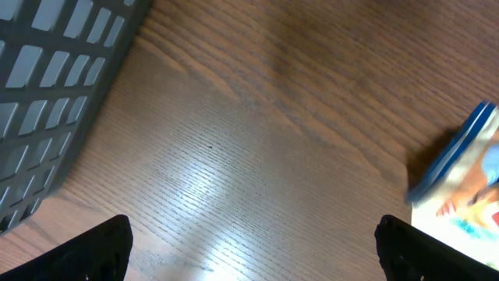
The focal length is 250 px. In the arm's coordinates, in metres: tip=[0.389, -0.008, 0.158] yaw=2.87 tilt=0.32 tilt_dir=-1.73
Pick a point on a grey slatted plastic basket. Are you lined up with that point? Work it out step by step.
Grey slatted plastic basket: pixel (66, 37)
Where the gripper would land: (256, 151)
Offset right in the image ~ -0.116 m
Offset up in the image ~ 0.086 m
Image right, in the arm's axes = (cos(yaw), sin(yaw)) = (cos(2.87), sin(2.87)) = (-0.963, 0.268)
Image up, in the arm's axes = (-sin(yaw), cos(yaw)) = (-0.268, -0.963)
Move = offset right * image right + offset up * image up = -0.116 * (-0.963, 0.268) + 0.086 * (-0.268, -0.963) = (0.089, -0.114) m
Target = tip + move = (0.389, -0.008) + (0.089, -0.114) = (0.478, -0.122) m
Length of the move = sqrt(0.089**2 + (-0.114)**2) = 0.145 m
Lined up (within 0.02 m)? 0.145 >= 0.02, so no
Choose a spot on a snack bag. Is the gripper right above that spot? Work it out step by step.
Snack bag: pixel (454, 196)
Where the gripper would land: (256, 151)
Offset right in the image ~ 0.175 m
Offset up in the image ~ -0.030 m
Image right, in the arm's axes = (cos(yaw), sin(yaw)) = (cos(2.87), sin(2.87)) = (-0.963, 0.268)
Image up, in the arm's axes = (-sin(yaw), cos(yaw)) = (-0.268, -0.963)
Move = offset right * image right + offset up * image up = 0.175 * (-0.963, 0.268) + (-0.030) * (-0.268, -0.963) = (-0.160, 0.076) m
Target = tip + move = (0.389, -0.008) + (-0.160, 0.076) = (0.229, 0.068) m
Length of the move = sqrt((-0.160)**2 + 0.076**2) = 0.177 m
Lined up (within 0.02 m)? 0.177 >= 0.02, so no
